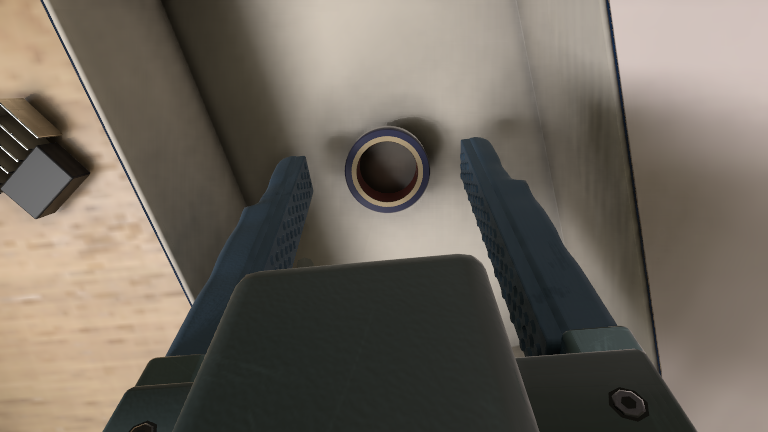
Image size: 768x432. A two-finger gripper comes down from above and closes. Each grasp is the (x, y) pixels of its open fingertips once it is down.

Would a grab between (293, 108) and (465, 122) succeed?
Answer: No

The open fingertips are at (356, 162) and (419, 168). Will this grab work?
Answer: No

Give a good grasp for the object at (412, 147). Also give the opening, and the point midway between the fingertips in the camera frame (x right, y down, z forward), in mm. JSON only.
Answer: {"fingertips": [[323, 157], [451, 174]], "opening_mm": 58, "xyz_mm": [2, -23, 186]}

